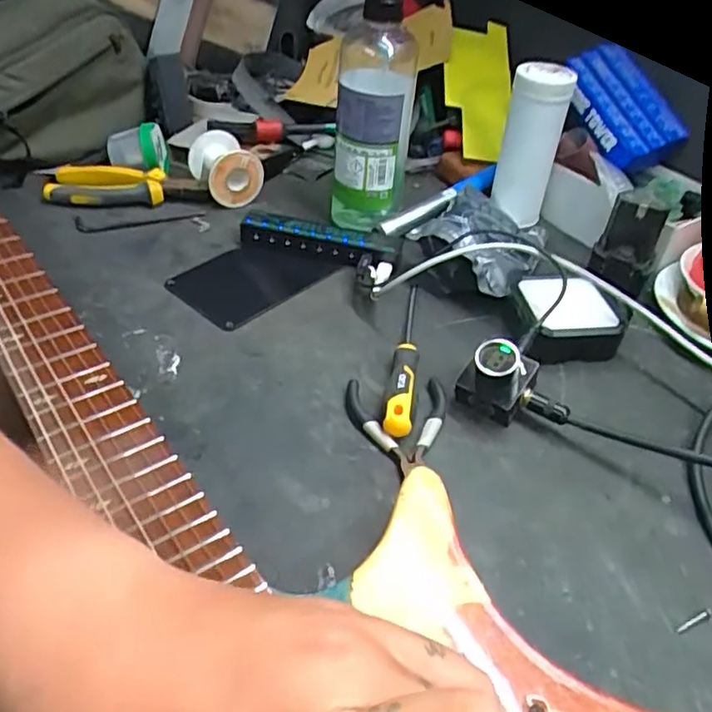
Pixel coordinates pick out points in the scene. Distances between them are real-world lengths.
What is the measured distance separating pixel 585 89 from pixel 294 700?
0.55 m

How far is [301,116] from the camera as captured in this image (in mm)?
680

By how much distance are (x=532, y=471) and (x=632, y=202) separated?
0.23m

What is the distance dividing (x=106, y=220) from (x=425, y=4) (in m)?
0.36

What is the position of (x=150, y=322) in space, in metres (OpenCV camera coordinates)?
(-0.152, -0.025, 0.468)

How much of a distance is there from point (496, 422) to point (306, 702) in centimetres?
27.7

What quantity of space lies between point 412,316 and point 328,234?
0.354 ft

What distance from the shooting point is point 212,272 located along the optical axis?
52.2cm

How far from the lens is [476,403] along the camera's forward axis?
416 mm

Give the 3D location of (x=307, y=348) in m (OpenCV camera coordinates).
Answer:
(-0.036, -0.006, 0.463)

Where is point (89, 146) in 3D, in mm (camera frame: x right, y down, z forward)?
(-266, -209, 629)

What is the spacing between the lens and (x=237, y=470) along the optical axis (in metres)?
0.37

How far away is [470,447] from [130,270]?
12.32 inches

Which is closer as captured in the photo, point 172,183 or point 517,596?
point 517,596

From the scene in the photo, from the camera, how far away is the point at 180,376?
0.43m

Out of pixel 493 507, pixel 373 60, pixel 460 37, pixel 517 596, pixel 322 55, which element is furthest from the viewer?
pixel 322 55

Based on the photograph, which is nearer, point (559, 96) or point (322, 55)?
point (559, 96)

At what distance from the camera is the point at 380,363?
0.45 meters

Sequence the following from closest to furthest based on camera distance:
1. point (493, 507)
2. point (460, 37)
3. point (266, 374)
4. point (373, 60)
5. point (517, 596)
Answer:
point (517, 596) → point (493, 507) → point (266, 374) → point (373, 60) → point (460, 37)

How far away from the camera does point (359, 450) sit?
1.286 ft

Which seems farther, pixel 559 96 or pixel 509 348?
pixel 559 96

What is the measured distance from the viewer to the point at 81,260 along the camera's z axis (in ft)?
1.71

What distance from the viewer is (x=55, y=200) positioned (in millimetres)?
587
